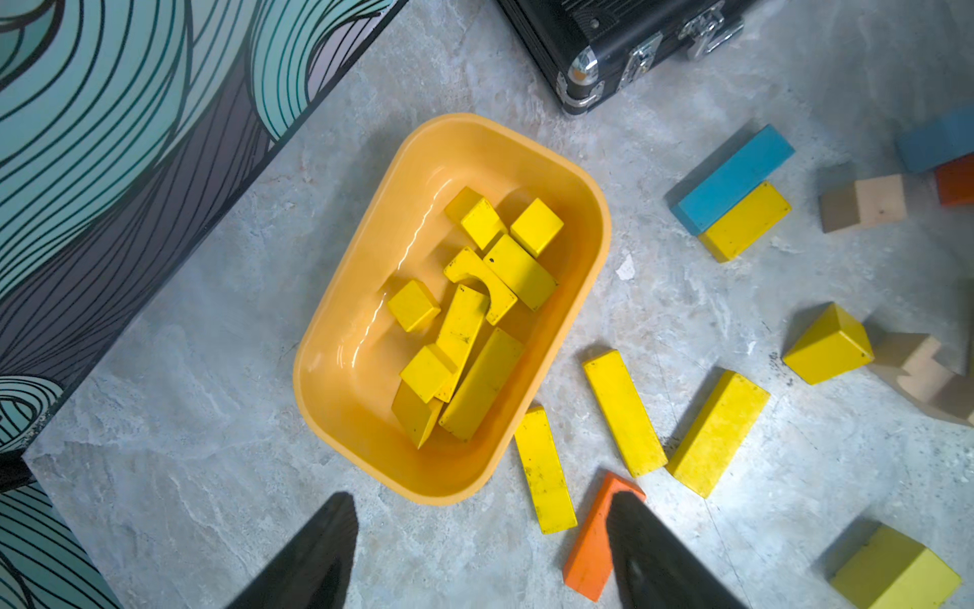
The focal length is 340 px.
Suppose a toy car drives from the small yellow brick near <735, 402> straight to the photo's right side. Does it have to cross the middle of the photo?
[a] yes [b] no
[b]
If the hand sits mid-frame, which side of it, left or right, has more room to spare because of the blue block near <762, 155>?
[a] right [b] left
[b]
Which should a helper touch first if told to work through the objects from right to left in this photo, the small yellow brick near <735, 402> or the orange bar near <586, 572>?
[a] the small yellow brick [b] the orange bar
[a]
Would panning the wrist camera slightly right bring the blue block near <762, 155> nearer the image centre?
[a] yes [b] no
[a]
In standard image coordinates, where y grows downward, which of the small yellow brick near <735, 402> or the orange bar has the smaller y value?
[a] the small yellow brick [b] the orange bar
[a]
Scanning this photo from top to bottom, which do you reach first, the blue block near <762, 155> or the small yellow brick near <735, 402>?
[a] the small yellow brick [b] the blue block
[b]
